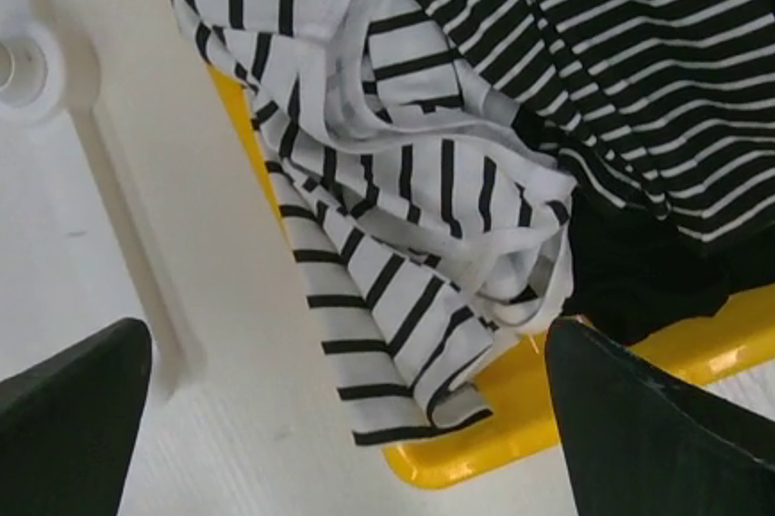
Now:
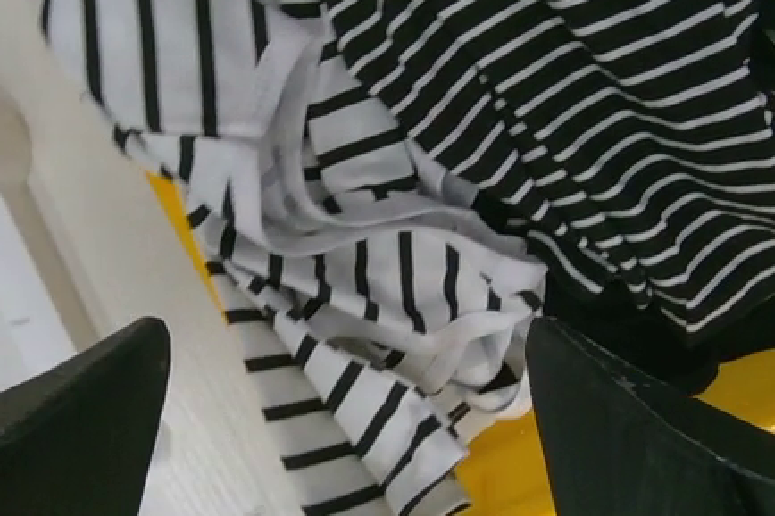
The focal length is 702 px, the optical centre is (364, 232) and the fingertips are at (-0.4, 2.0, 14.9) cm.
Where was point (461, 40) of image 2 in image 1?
out of view
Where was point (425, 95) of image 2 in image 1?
[476, 13]
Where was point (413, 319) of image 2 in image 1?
[451, 225]
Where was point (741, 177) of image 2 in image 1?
[755, 92]
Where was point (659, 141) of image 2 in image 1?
[684, 66]
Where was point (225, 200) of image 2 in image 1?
[292, 97]
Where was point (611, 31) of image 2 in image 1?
out of view
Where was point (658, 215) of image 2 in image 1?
[679, 133]
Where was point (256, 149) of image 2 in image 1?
[324, 49]
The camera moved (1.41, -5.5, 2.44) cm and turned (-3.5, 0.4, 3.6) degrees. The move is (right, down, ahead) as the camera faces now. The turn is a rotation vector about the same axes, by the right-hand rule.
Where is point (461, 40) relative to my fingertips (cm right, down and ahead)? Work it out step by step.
Match in image 1: out of view, so can't triangulate
Depth by eye ≈ 22.1 cm
Right of the camera = (x - centre x) * depth / focal length = (461 - 364) * 22.1 / 702 = 3.1 cm
Down from the camera = (y - centre y) * depth / focal length = (40 - 232) * 22.1 / 702 = -6.0 cm
Offset = (right, down, depth) - fingertips = (3.1, -6.0, 22.1) - (-0.4, 2.0, 14.9) = (3.5, -8.0, 7.2) cm
If I closed now, would that point be between the fingertips? no
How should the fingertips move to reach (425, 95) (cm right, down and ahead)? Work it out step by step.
Match in image 1: (476, 13)
Lens distortion: small
With the camera's turn undone = (476, 13) rotated by (3.5, -0.4, -3.6) degrees = (458, -41)
Shift in y = -41 - 95 = -136 px
Pixels from centre = -41 - 232 = -273 px
Depth = (focal length * move down - pixels from centre * move ahead) / shift = (702 * (-5.5) - (-273) * 2.44) / (-136) = (-3861 - (-666.12)) / (-136) = -3194.88 / (-136) = 23.5 cm
Right of the camera = (x - centre x) * depth / focal length = (425 - 364) * 23.5 / 702 = 2.0 cm
Down from the camera = (y - centre y) * depth / focal length = (95 - 232) * 23.5 / 702 = -4.6 cm
Offset = (right, down, depth) - fingertips = (2.0, -4.6, 23.5) - (-0.4, 2.0, 14.9) = (2.4, -6.6, 8.6) cm
If I closed now, would that point be between the fingertips? no
